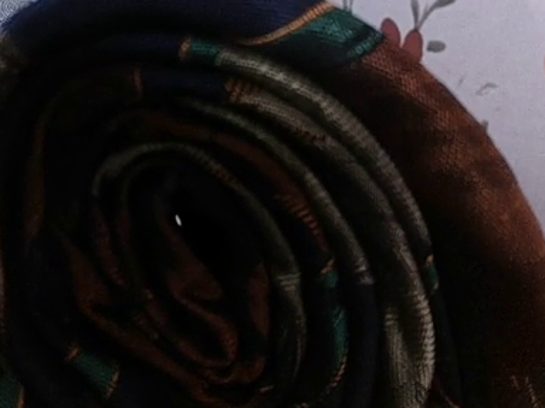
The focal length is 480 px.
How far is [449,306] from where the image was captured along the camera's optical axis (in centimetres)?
6.5

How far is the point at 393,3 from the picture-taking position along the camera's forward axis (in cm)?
6.8

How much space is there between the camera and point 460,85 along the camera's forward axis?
62 mm

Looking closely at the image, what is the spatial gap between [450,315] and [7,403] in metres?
0.06

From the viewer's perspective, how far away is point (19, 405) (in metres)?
0.05

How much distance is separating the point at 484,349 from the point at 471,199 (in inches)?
0.84

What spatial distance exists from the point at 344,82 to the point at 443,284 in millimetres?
31

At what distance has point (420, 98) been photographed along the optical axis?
2.44 inches

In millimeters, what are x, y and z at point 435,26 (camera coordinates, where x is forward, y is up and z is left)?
(63, 25, -23)

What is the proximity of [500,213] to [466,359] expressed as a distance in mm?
22

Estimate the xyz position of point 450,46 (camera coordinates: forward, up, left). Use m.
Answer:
(0.062, 0.021, -0.025)

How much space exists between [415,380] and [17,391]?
0.176 ft

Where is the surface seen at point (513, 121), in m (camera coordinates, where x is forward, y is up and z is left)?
(0.056, 0.010, -0.031)

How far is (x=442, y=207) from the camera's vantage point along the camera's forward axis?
0.208 feet

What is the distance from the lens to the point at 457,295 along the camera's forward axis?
0.211ft

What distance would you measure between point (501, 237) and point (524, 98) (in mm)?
18

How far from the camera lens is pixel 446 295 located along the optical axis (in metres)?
0.07

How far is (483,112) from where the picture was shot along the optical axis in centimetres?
6.0
